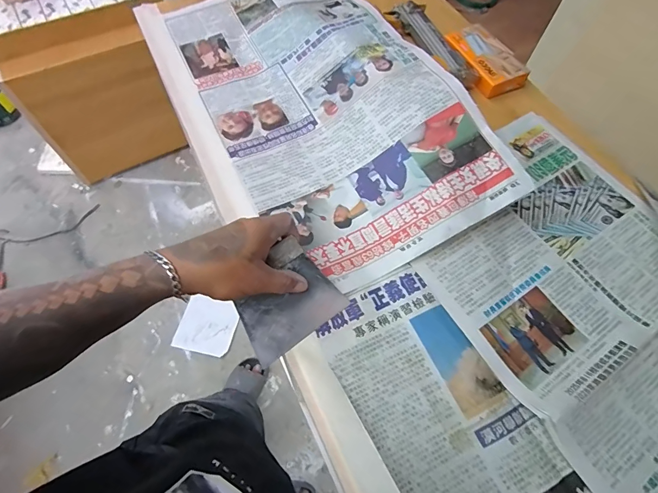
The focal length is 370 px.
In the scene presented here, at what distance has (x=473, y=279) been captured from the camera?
1.380ft

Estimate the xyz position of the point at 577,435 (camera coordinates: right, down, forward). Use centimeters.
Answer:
(23.1, 17.6, 34.5)

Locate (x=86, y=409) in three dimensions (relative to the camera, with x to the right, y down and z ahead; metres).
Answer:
(-0.804, 0.540, 1.229)

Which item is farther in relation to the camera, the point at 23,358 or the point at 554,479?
the point at 554,479

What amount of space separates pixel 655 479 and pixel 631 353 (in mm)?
111

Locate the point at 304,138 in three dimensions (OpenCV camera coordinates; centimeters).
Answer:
(-3.4, -14.8, 50.8)

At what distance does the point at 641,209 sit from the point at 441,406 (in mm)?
376

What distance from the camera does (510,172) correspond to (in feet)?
1.412

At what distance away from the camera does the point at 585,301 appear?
42.1cm

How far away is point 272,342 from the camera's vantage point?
1.247 ft

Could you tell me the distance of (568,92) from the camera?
1429 mm

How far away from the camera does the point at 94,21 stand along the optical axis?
1.224m

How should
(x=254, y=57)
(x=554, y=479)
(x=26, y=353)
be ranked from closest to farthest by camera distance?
(x=26, y=353) < (x=554, y=479) < (x=254, y=57)

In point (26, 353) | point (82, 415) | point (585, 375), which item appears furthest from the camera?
point (82, 415)

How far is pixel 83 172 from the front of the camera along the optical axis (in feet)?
5.127

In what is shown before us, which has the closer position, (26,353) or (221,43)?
(26,353)

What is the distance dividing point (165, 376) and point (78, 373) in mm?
298

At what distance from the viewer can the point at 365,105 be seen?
0.490 metres

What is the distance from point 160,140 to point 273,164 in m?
1.329

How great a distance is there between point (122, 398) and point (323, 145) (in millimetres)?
1200

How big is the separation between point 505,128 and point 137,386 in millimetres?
1337

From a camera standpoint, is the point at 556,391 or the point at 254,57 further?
the point at 254,57

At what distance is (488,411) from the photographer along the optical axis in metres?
0.357
